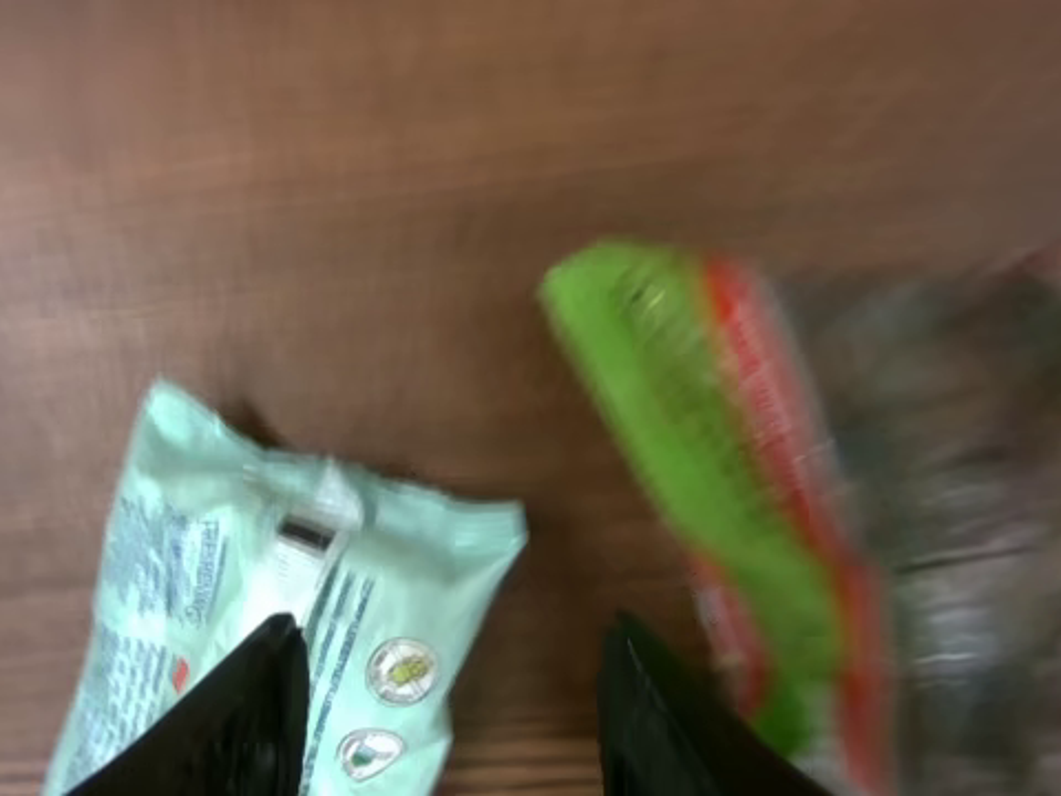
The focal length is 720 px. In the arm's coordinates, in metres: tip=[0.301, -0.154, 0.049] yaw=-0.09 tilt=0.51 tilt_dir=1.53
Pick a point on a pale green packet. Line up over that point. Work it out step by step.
Pale green packet: pixel (257, 531)
Where the gripper would land: (458, 588)
Gap right in the picture ≈ -0.037 m
Gap up in the picture ≈ 0.011 m
Picture right, in the arm's axes = (cos(yaw), sin(yaw)) = (cos(-0.09), sin(-0.09)) = (0.996, -0.090)
Picture up, in the arm's axes = (-sin(yaw), cos(yaw)) = (0.090, 0.996)
Move = gap right × picture right + gap up × picture up = -0.037 × (0.996, -0.090) + 0.011 × (0.090, 0.996) = (-0.036, 0.014) m
Target = tip + move = (0.301, -0.154) + (-0.036, 0.014) = (0.265, -0.140) m
Length of the move = √((-0.036)² + 0.014²) = 0.039 m
Lined up before moving (within 0.02 m)? 0.039 ≥ 0.02, so no
